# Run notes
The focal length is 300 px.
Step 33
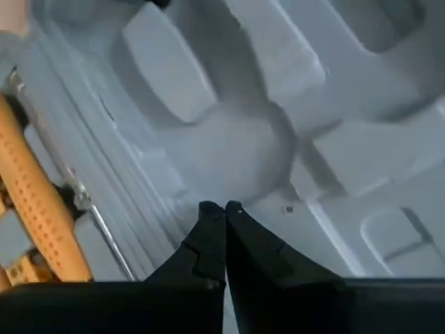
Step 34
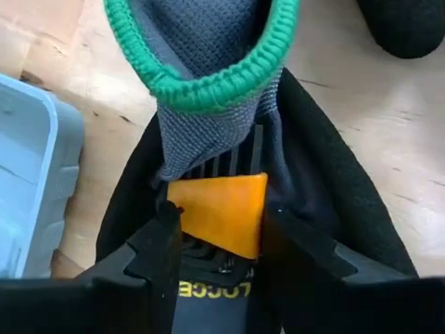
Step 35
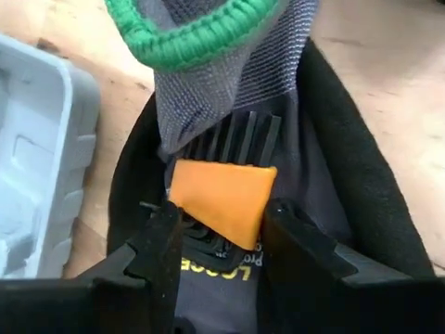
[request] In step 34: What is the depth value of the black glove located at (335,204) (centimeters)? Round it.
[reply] 9 cm.
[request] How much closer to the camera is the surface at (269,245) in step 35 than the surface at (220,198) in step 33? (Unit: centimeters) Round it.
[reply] 3 cm.
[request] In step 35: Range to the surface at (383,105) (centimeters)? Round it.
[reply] 9 cm.
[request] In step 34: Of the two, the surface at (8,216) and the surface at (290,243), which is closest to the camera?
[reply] The surface at (290,243).
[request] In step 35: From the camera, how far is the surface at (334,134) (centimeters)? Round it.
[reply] 9 cm.
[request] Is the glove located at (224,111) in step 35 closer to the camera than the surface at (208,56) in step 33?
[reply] Yes.
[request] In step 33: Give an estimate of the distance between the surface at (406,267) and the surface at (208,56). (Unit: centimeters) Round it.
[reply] 11 cm.
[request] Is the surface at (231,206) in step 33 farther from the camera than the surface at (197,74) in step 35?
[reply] Yes.
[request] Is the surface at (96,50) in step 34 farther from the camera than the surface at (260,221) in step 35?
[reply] Yes.
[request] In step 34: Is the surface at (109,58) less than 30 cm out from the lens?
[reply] Yes.
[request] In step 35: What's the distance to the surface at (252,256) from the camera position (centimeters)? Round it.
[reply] 11 cm.
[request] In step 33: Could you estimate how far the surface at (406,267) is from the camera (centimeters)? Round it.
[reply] 11 cm.
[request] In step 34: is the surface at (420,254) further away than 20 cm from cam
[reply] No.
